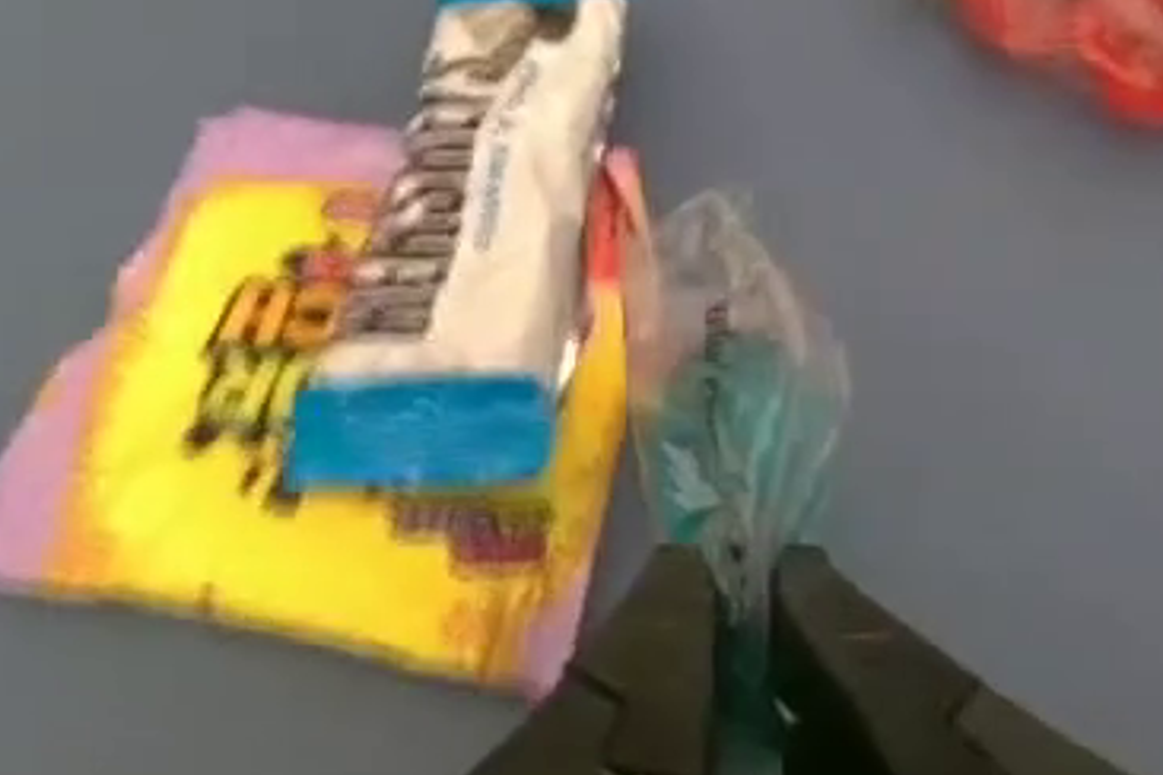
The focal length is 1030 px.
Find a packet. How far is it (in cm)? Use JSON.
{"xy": [436, 382], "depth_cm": 12.0}
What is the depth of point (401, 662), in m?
0.119
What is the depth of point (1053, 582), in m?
0.119
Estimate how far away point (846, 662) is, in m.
0.077
